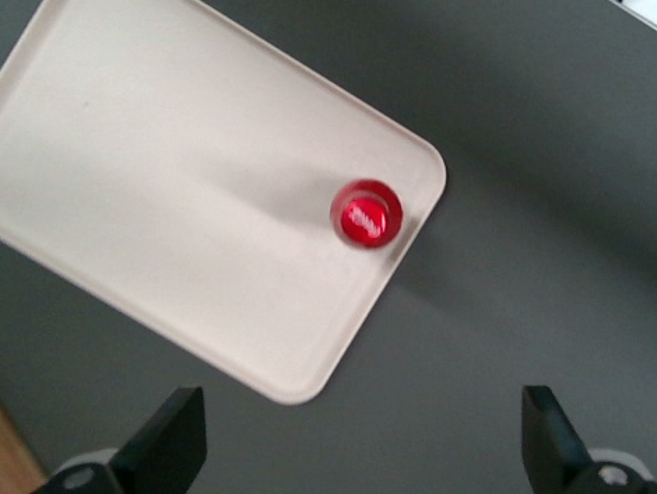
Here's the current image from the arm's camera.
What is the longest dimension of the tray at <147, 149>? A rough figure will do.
Roughly 39 centimetres.
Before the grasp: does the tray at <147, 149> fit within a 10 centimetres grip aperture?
No.
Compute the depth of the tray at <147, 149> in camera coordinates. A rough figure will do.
Roughly 48 centimetres.
